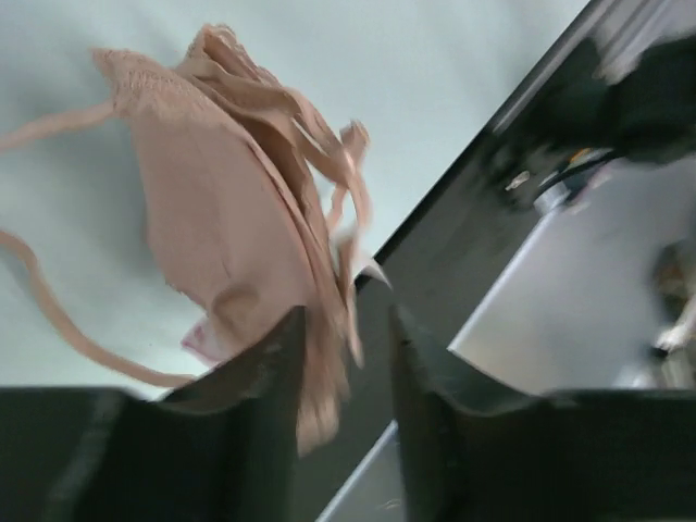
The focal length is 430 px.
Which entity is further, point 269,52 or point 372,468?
point 372,468

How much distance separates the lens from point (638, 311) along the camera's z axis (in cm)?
57.2

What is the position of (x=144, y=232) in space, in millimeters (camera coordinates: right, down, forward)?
(-114, -16, 236)

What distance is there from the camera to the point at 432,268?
14.08 inches

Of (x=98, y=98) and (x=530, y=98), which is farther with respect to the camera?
(x=530, y=98)

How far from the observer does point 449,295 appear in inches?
14.73

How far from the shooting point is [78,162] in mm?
212

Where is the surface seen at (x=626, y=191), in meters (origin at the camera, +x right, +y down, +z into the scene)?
(0.331, -0.081, 0.497)

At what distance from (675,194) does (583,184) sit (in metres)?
0.22

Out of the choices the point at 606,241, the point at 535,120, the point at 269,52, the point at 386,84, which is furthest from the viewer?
the point at 606,241

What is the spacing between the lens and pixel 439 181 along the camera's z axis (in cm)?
34.7

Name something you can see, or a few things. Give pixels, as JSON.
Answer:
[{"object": "bra", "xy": [223, 207]}]

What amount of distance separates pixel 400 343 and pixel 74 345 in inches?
8.04

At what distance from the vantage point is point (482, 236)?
0.38m

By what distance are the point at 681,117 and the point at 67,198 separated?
1.251 feet

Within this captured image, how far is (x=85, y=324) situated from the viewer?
0.23 metres

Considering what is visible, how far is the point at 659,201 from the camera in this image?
54.3cm

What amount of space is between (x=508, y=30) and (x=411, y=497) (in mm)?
379
